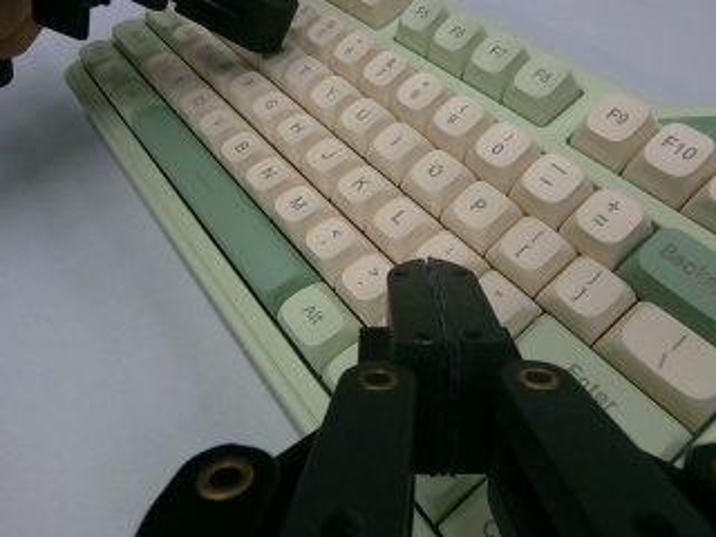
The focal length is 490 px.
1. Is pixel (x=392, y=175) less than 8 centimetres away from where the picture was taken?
No
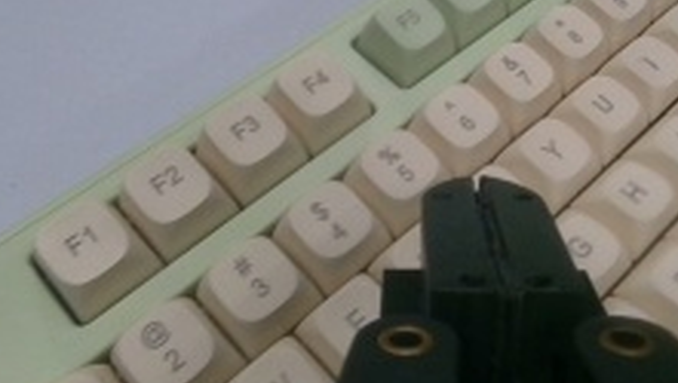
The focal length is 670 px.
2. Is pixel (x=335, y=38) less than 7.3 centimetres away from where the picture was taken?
No
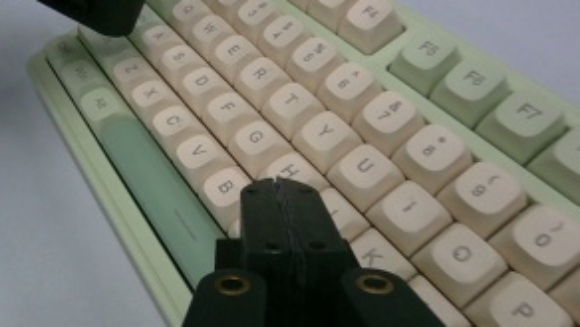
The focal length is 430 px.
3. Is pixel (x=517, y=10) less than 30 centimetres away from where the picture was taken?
Yes
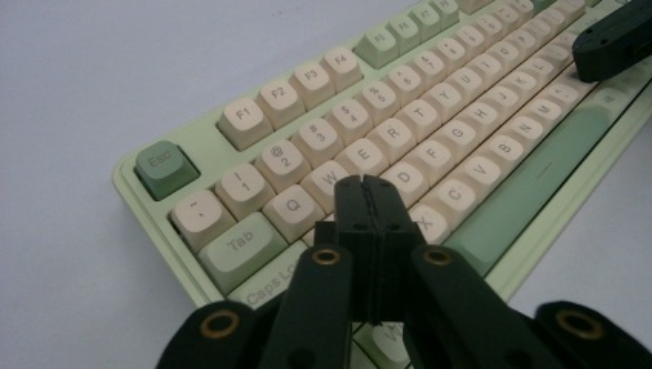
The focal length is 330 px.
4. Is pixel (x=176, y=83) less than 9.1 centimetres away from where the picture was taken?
No
